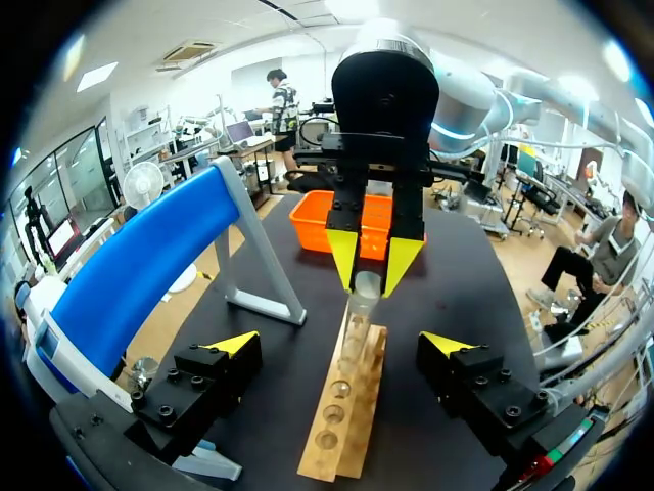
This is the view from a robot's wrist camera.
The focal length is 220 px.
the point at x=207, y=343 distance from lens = 12.3 inches.
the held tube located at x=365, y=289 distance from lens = 5.2 inches.
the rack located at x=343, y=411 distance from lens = 7.1 inches.
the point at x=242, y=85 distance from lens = 157.9 inches.
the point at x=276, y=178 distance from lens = 115.4 inches.
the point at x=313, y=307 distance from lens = 15.2 inches.
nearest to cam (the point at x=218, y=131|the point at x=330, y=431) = The point at x=330, y=431.
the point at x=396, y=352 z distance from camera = 12.4 inches.
